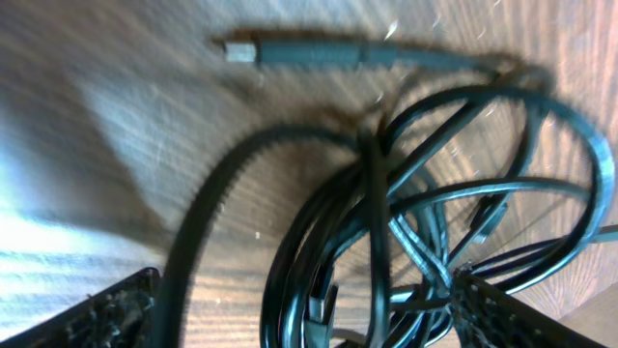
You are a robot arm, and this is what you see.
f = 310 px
What's the distance between pixel (35, 289) and pixel (564, 276), in cm? Use a full sentence. Answer: As the crow flies, pixel (35, 289) to pixel (564, 276) is 51.8 cm.
Find which of pixel (160, 254) and pixel (190, 19) lies farther from the camera. Use a full sentence. Answer: In this photo, of pixel (160, 254) and pixel (190, 19), the more distant one is pixel (160, 254).
Guess how far pixel (154, 195) is from the lens. Answer in cm. Use a full sentence. Answer: Pixel (154, 195) lies at roughly 8.8 cm from the camera.
